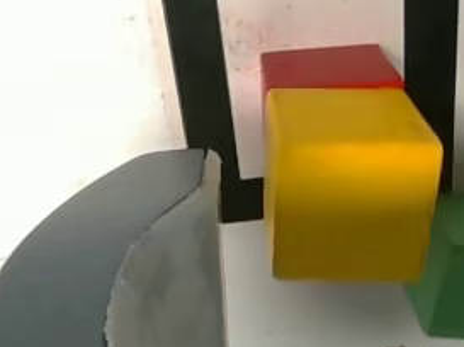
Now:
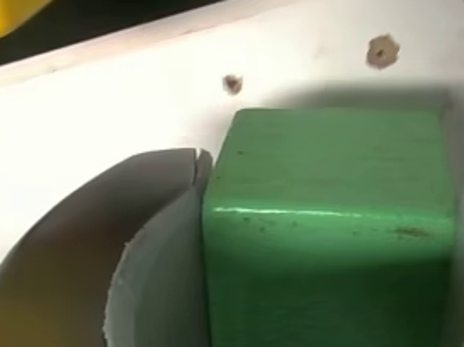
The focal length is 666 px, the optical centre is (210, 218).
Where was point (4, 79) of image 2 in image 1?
[230, 231]
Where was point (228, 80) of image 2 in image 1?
hidden
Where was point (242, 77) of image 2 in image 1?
hidden
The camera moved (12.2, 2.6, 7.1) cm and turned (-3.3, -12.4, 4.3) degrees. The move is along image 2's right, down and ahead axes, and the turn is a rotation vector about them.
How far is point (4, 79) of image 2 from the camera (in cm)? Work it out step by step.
Same point in image 1: (230, 231)
Lens distortion: small
Without the rotation = (230, 231) rotated by (3.3, 12.4, -4.3) degrees = (377, 185)
Parallax in x = 377 - 4 = 373 px
Pixels from centre = 377 - 210 = 167 px
Depth = (focal length × move right - pixels from centre × move ahead) / parallax = (666 × 12.2 - 167 × 7.1) / 373 = (8125.2 - 1185.7) / 373 = 6939.5 / 373 = 18.6 cm
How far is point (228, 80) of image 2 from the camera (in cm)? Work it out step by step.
Same point in image 1: hidden, so can't triangulate
Depth by eye ≈ 17.4 cm
